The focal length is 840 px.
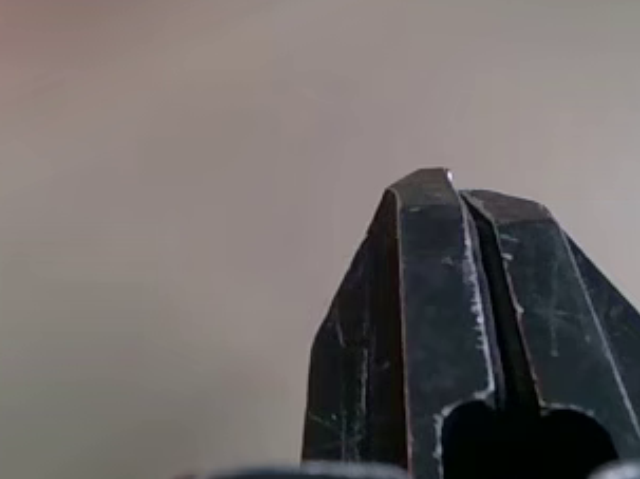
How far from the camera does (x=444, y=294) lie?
6.9cm

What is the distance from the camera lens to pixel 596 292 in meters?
0.070

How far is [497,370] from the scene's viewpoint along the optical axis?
0.213 ft

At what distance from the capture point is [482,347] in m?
0.066

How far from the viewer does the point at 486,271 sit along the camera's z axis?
0.239 ft

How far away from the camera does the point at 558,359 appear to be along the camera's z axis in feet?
0.213

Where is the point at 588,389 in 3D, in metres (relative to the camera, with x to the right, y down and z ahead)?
(0.020, 0.011, 0.063)

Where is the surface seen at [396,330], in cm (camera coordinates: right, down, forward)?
(0.6, 0.7, 6.8)

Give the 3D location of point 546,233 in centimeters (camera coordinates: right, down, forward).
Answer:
(2.1, -0.1, 7.5)

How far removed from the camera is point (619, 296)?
0.229 ft

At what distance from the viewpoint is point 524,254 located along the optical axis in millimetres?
73

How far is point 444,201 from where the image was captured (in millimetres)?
79

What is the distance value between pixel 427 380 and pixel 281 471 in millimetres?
14
